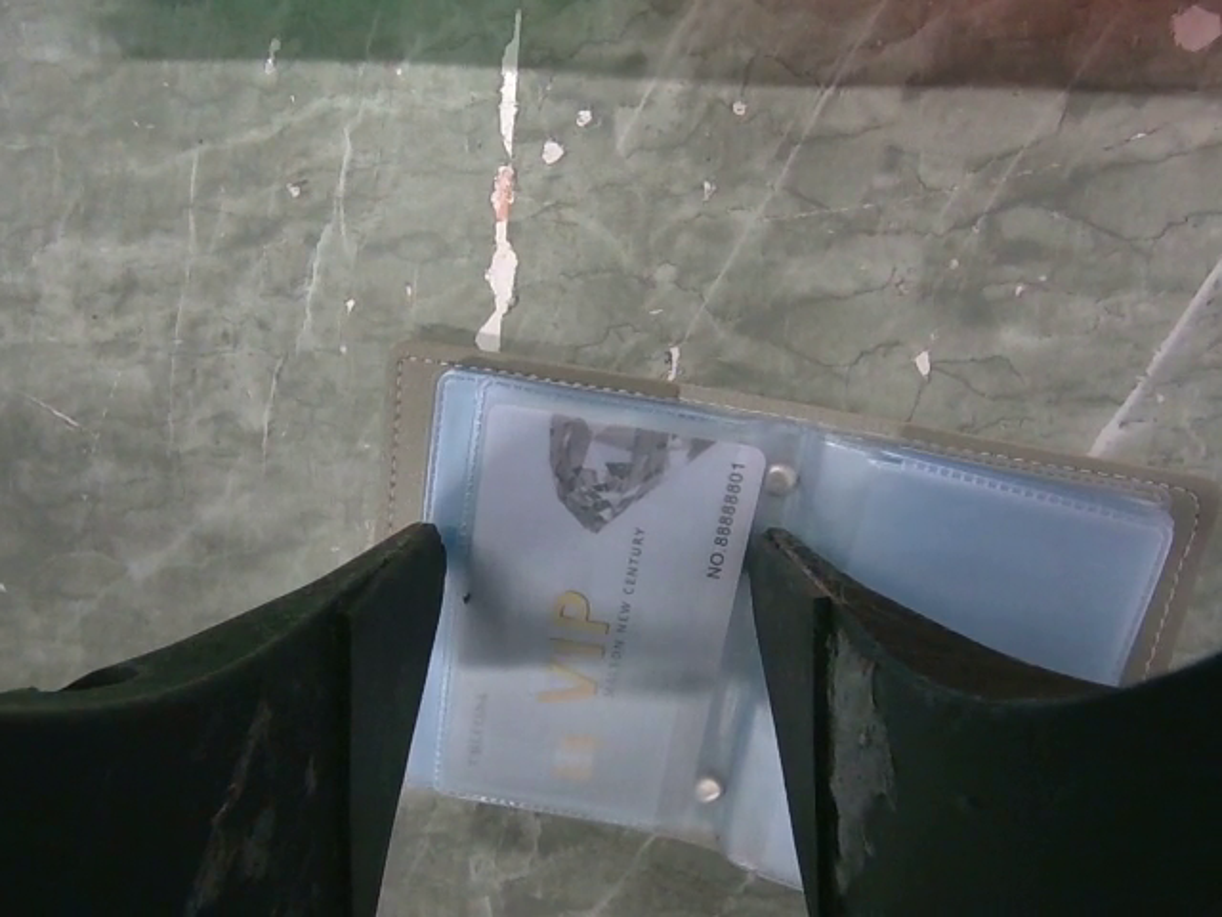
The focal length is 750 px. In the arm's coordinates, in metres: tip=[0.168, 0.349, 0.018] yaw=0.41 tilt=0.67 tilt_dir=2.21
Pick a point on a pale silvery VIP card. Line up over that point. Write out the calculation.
Pale silvery VIP card: at (573, 631)
Going straight down, the gripper lands at: (610, 537)
Offset right in the picture ~ -0.008 m
Offset up in the picture ~ -0.021 m
Picture right, in the arm's axes = (cos(yaw), sin(yaw)) = (cos(0.41), sin(0.41)) = (0.917, 0.399)
Picture up, in the arm's axes = (-sin(yaw), cos(yaw)) = (-0.399, 0.917)
Move = offset right * picture right + offset up * picture up = -0.008 * (0.917, 0.399) + (-0.021) * (-0.399, 0.917) = (0.001, -0.022) m
New position = tip + move = (0.168, 0.349) + (0.001, -0.022) = (0.169, 0.327) m
Distance to move = sqrt(0.001**2 + (-0.022)**2) = 0.022 m
Lined up before the move (within 0.02 m)? 0.022 >= 0.02, so no
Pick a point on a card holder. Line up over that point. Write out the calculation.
Card holder: at (974, 545)
Going straight down, the gripper lands at: (610, 537)
Offset right in the picture ~ 0.069 m
Offset up in the picture ~ 0.001 m
Picture right, in the arm's axes = (cos(yaw), sin(yaw)) = (cos(0.41), sin(0.41)) = (0.917, 0.399)
Picture up, in the arm's axes = (-sin(yaw), cos(yaw)) = (-0.399, 0.917)
Move = offset right * picture right + offset up * picture up = 0.069 * (0.917, 0.399) + 0.001 * (-0.399, 0.917) = (0.063, 0.028) m
New position = tip + move = (0.168, 0.349) + (0.063, 0.028) = (0.231, 0.377) m
Distance to move = sqrt(0.063**2 + 0.028**2) = 0.069 m
Lined up before the move (within 0.02 m)? 0.069 >= 0.02, so no
